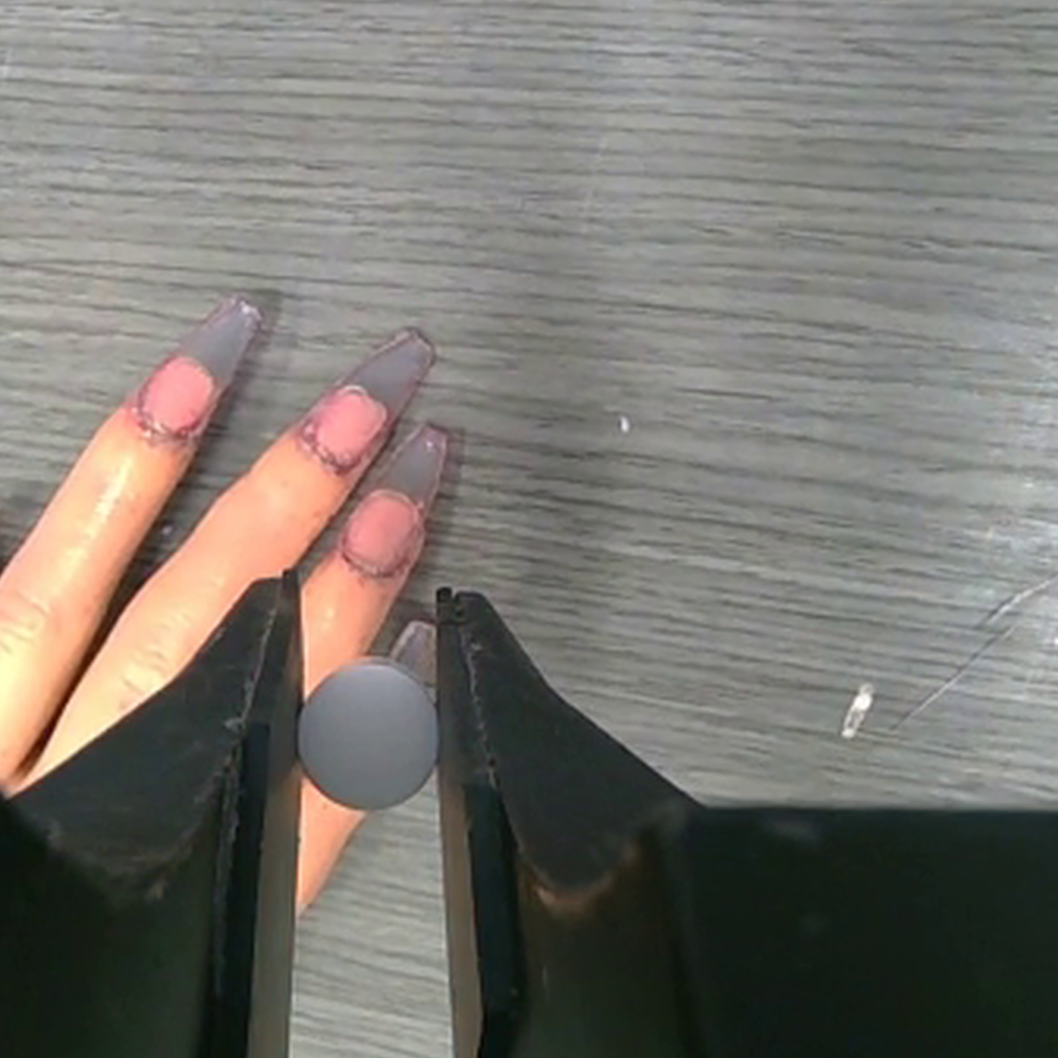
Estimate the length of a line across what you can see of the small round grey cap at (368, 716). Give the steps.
Actual span ≈ 1.4 cm
Opposite edges: (368, 660), (368, 808)
Apparent span = 808 - 660 = 148 px
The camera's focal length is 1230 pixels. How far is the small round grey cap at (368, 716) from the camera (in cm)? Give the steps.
Depth = focal length · actual span / apparent span = 1230 · 1.4 / 148 = 11.6 cm
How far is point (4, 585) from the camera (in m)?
0.185
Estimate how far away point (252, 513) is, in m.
0.180
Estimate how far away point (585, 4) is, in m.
0.172
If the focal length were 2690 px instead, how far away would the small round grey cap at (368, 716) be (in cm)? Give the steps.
Depth = focal length · actual span / apparent span = 2690 · 1.4 / 148 = 25.4 cm
